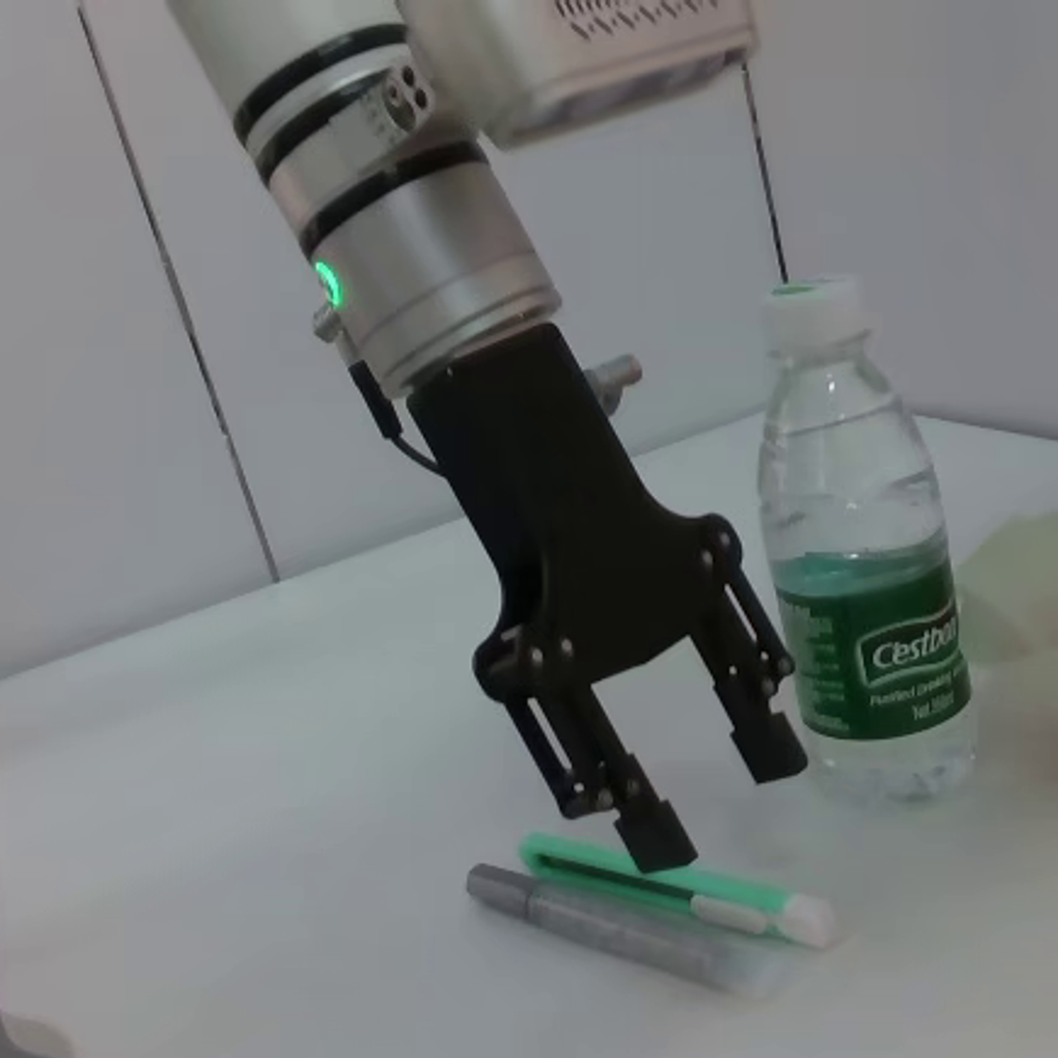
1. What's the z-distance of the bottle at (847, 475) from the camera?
About 46.9 centimeters from the camera.
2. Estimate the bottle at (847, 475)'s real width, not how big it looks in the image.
Looks like 5.7 centimeters.
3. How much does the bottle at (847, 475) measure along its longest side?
About 17.7 centimeters, I think.
